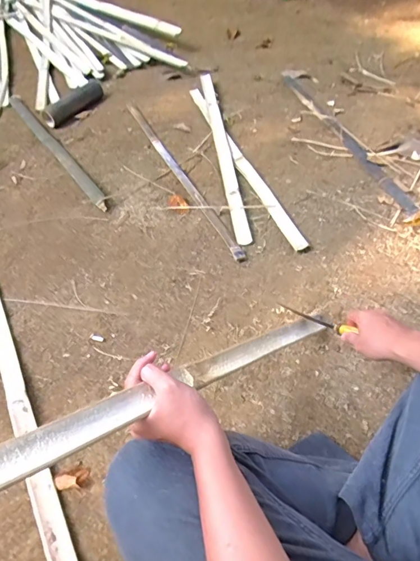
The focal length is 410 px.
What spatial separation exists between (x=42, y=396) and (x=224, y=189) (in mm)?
700

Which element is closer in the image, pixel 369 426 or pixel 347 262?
pixel 369 426

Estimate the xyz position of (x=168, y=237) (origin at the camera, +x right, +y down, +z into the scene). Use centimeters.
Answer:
(-10.6, -11.0, 105.4)

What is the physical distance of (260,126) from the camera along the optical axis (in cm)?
139.0

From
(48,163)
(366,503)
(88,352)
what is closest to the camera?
(366,503)

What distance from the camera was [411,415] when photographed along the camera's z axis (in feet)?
1.82

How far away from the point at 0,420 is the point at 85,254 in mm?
424

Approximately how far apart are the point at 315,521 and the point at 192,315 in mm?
490

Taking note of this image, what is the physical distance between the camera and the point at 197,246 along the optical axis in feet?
3.33

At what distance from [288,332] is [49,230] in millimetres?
727

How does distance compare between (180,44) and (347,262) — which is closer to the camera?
(347,262)

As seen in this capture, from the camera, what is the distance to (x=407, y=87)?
155.5 cm

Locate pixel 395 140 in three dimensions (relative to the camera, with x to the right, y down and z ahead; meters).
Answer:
(0.568, -0.430, 1.259)

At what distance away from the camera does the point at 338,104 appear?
4.707 feet

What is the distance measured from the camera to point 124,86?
1.70 meters

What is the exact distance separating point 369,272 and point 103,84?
1405 mm

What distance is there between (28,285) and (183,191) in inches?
18.85

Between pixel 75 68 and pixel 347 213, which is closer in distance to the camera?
pixel 347 213

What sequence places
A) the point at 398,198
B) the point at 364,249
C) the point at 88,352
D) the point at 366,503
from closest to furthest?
the point at 366,503 → the point at 88,352 → the point at 364,249 → the point at 398,198

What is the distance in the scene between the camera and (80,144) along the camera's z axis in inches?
53.70

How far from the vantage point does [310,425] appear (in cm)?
71.7

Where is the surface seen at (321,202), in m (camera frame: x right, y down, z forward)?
(0.292, -0.204, 1.075)

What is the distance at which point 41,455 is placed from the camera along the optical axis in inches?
14.11
